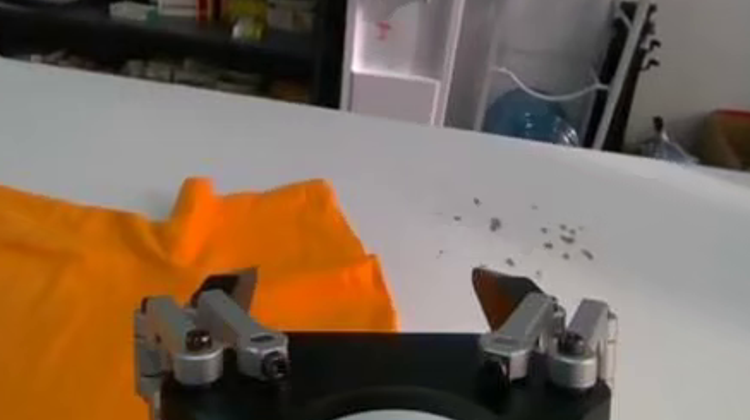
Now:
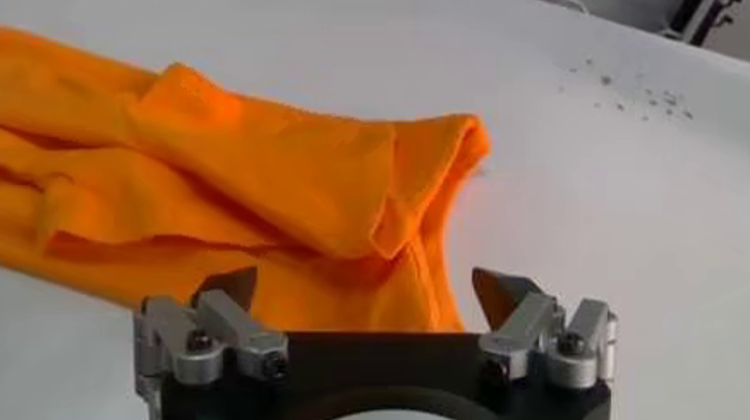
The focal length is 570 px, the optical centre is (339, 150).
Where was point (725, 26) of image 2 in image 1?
[652, 69]
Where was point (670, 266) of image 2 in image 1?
out of view
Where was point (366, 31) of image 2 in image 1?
hidden
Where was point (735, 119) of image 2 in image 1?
[641, 247]
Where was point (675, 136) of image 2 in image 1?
[574, 290]
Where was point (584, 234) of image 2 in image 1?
out of view
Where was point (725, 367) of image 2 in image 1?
out of view
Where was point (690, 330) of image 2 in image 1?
out of view
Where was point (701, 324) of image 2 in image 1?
out of view
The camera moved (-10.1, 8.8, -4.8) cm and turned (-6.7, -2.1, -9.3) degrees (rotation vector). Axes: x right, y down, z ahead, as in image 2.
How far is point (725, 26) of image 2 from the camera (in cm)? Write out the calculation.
In image 1: (652, 69)
Lens distortion: small
Without the rotation = (652, 69) rotated by (6.7, 2.1, 9.3) degrees = (701, 53)
Parallax in y = 53 − 26 = 27 px
Pixels from centre = 53 − 150 = -97 px
Depth = (focal length × move down − pixels from centre × move ahead) / parallax = (570 × 8.8 − (-97) × (-4.8)) / 27 = (5016 − 465.6) / 27 = 4550.4 / 27 = 168.5 cm
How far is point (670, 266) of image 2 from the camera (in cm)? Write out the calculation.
In image 1: out of view, so can't triangulate
Estimated depth ≈ 32.5 cm
